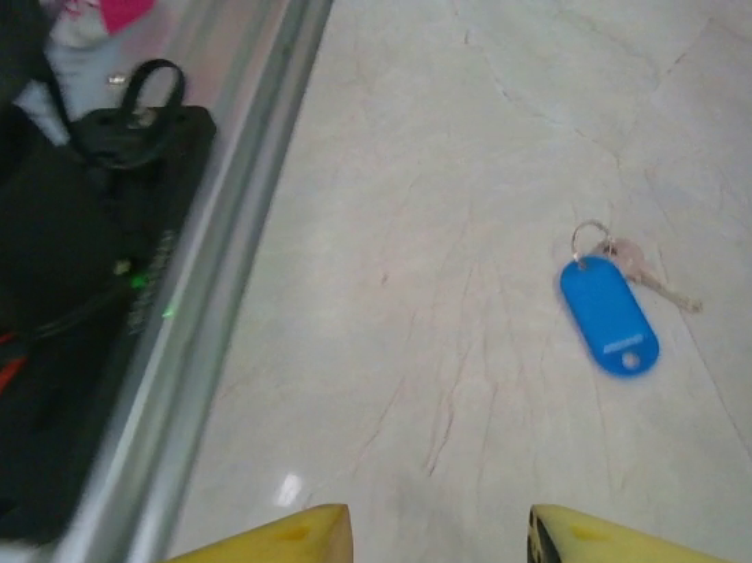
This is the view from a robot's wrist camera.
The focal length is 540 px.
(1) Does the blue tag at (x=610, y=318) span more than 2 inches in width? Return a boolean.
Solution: false
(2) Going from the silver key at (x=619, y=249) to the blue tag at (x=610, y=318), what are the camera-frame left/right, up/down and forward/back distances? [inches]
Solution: left by 0.4 inches; down by 1.0 inches; back by 0.8 inches
